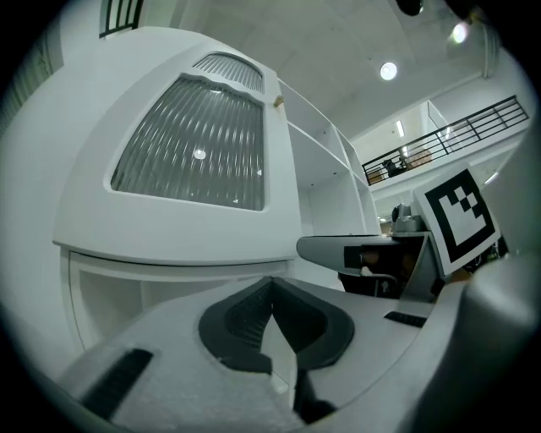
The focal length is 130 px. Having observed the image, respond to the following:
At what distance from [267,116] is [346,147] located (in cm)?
76.4

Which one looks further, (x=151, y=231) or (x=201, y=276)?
(x=201, y=276)

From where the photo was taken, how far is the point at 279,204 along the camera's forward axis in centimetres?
17.2

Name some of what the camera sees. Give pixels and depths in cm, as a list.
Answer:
- door (186, 161): 12.6 cm

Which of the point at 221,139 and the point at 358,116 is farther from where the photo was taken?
the point at 358,116

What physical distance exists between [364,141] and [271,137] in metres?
5.375

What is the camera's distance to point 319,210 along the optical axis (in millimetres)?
602

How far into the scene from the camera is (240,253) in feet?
0.419

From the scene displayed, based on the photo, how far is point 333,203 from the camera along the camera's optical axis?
21.46 inches

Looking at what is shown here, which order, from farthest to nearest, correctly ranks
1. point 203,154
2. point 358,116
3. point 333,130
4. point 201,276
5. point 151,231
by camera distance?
point 358,116
point 333,130
point 203,154
point 201,276
point 151,231

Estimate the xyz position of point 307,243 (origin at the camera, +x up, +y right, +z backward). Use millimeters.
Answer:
(-32, 42, -142)

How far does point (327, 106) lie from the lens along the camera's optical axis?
3.514 m

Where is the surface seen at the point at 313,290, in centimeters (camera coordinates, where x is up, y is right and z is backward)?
(-5.2, 2.9, -7.9)

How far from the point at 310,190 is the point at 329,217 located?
182 millimetres

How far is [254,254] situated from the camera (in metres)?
0.136

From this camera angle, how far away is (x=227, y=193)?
5.75 inches

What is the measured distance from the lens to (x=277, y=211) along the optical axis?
6.59 inches

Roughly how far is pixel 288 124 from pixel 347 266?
346mm
